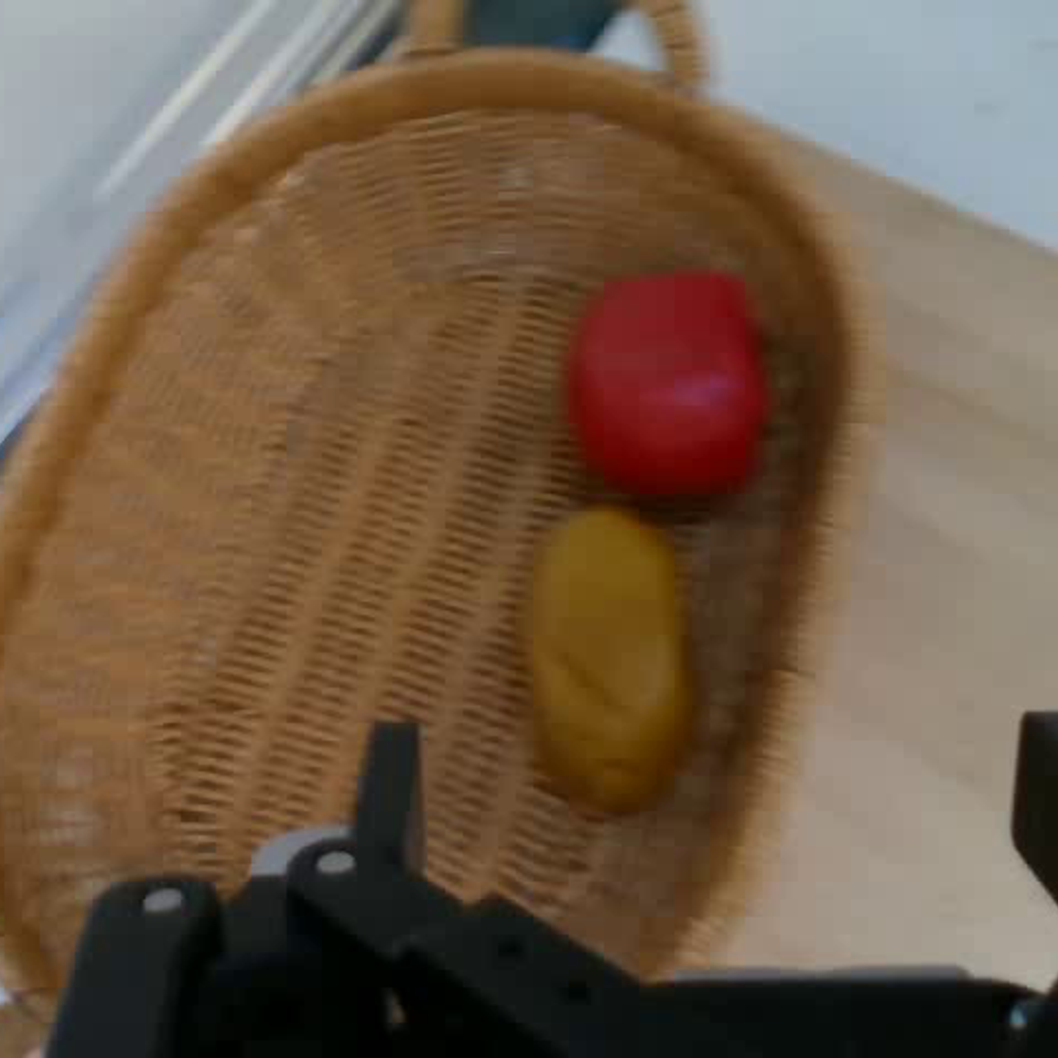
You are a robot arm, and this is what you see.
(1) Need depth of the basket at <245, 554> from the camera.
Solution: 19.3 in.
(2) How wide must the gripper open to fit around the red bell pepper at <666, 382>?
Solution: 2.5 in.
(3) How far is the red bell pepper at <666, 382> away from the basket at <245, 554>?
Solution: 6.8 in.
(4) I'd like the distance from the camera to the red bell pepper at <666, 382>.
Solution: 16.3 in.
